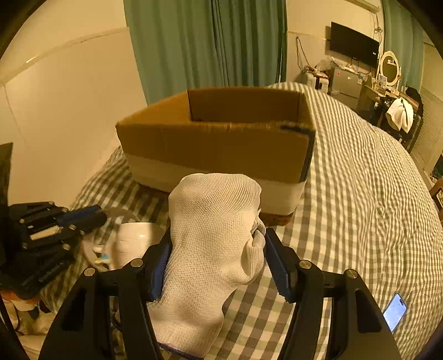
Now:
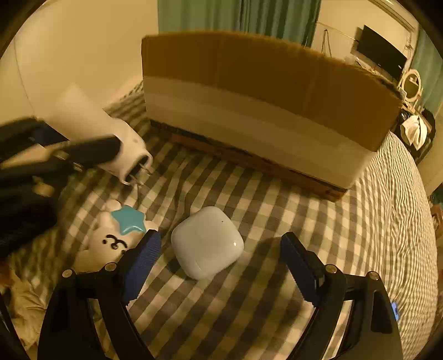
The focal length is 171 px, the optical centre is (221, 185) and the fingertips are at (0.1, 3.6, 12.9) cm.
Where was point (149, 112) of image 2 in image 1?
[135, 177]
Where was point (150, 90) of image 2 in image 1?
[131, 165]
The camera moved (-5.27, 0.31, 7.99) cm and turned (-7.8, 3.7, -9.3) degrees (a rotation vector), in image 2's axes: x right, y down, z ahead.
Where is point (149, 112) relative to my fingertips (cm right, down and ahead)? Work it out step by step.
In image 1: (135, 177)
Lens distortion: too large to triangulate
Depth by eye ≈ 12.9 cm
Right of the camera ≈ -6.2 cm
Down from the camera ≈ -6.3 cm
Offset = (right, down, depth) - fingertips = (-6.2, -6.3, 12.9) - (0.1, 3.6, 12.9) = (-6.3, -9.9, 0.0) cm
Between the fingers? no
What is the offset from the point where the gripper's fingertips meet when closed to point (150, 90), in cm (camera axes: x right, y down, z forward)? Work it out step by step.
In image 1: (131, 165)
Lens distortion: too large to triangulate
Depth by eye ≈ 11.0 cm
Right of the camera ≈ -5.5 cm
Down from the camera ≈ -7.4 cm
Offset = (right, down, depth) - fingertips = (-5.5, -7.4, 11.0) - (0.1, 3.6, 12.9) = (-5.6, -11.0, -1.9) cm
Between the fingers? no
